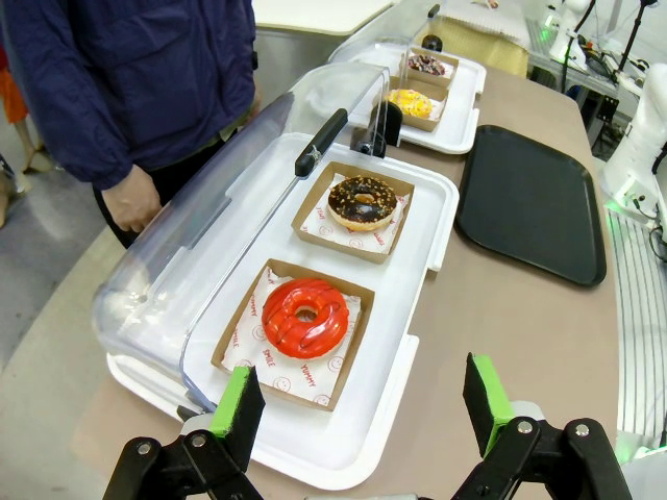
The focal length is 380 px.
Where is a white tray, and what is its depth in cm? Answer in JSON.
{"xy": [329, 450], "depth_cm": 33.1}
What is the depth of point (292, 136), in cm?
33.0
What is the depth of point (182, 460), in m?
0.089
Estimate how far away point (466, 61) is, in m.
0.862
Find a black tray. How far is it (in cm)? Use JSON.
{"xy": [526, 207], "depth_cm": 56.4}
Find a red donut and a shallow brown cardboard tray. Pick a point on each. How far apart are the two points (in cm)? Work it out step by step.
Red donut: at (302, 339), depth: about 36.7 cm
Shallow brown cardboard tray: at (401, 188), depth: about 53.8 cm
Difference in the image plane: about 22.2 cm
Depth difference = 53.8 - 36.7 = 17.1 cm
Total distance = sqrt(difference in the image plane^2 + depth difference^2) = sqrt(22.2^2 + 17.1^2) = 28.0 cm
